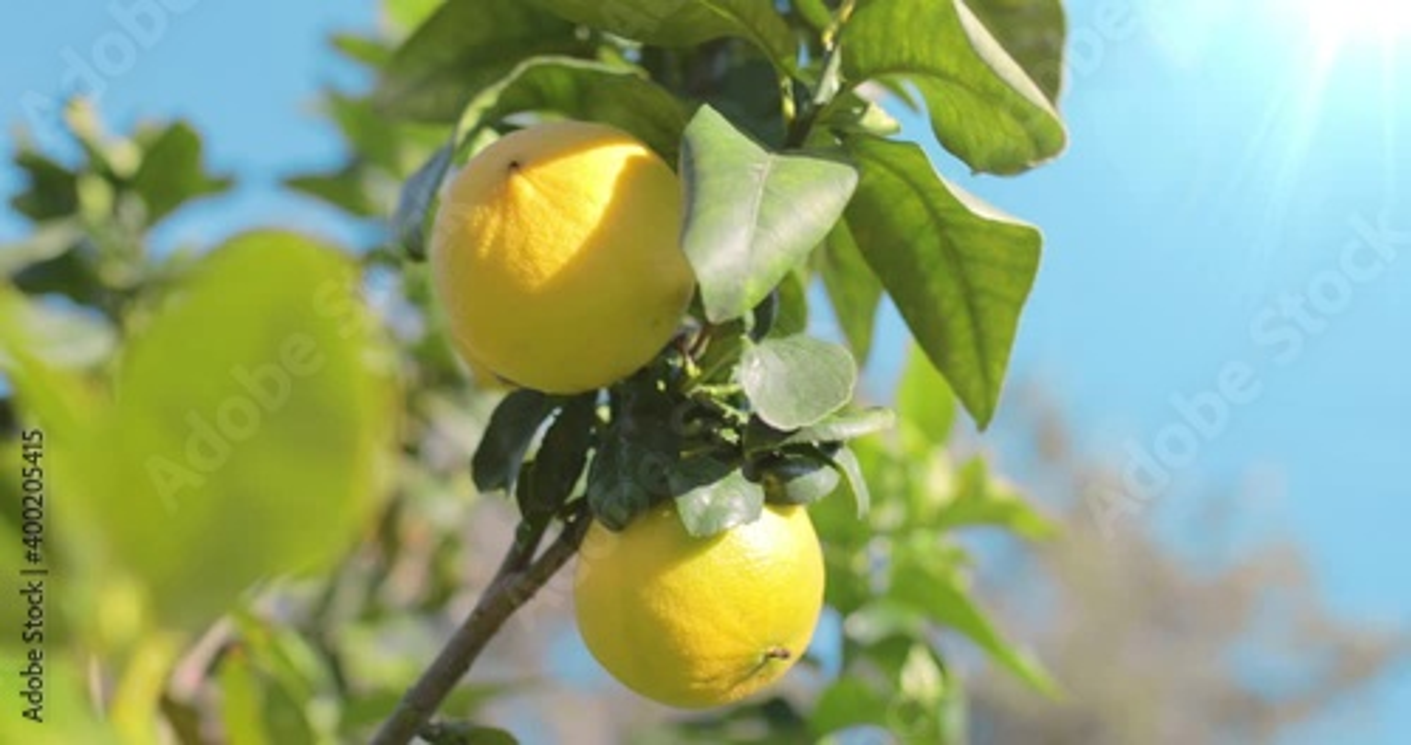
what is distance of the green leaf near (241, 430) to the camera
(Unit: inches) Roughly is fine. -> 15 inches
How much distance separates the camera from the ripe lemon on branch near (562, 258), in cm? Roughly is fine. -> 72 centimeters
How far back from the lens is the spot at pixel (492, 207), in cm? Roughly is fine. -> 74 centimeters
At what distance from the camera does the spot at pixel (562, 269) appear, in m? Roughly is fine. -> 0.72 meters
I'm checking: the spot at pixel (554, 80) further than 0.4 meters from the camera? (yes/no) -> yes
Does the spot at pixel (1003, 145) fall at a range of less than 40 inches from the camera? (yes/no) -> yes
